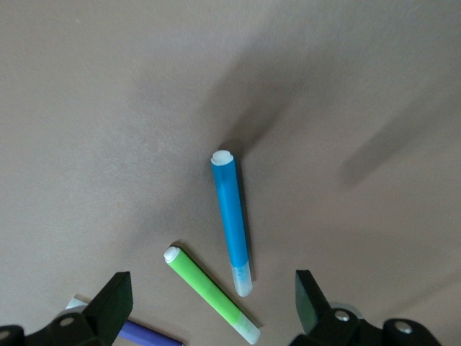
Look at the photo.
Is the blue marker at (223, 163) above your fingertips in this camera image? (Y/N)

Y

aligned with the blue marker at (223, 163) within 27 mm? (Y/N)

N

